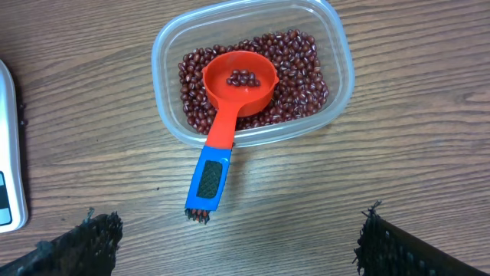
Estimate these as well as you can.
For the scoop near column 222, row 142 versus the tub near column 346, row 73, the item nearer the tool tip is the scoop.
